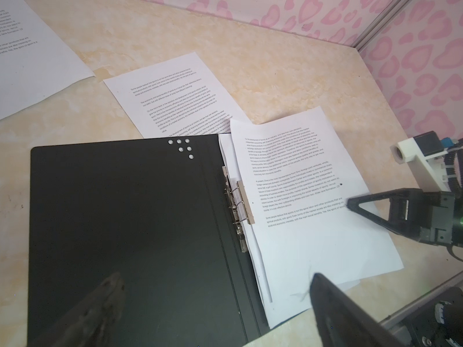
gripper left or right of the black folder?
right

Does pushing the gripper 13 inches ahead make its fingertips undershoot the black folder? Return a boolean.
false

